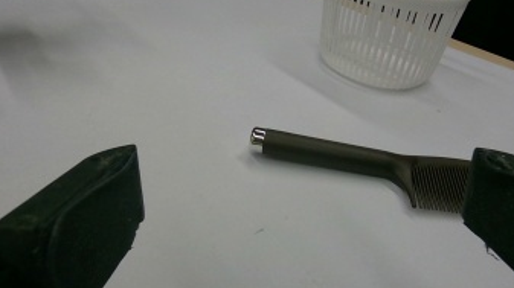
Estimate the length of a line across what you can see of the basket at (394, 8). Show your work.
Actual size ≈ 12.4 cm
Opposite edges: (322, 22), (456, 22)
Size in the image = 456 − 322 = 134 px
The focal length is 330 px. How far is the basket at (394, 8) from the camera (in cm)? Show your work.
Distance from the camera = focal length × actual size / size in the image = 330 × 12.4 / 134 = 30.5 cm
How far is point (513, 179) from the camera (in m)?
0.07
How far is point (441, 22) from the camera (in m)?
0.29
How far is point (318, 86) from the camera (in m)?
0.33
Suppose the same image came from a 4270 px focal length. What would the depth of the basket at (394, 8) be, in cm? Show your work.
Distance from the camera = focal length × actual size / size in the image = 4270 × 12.4 / 134 = 395.1 cm
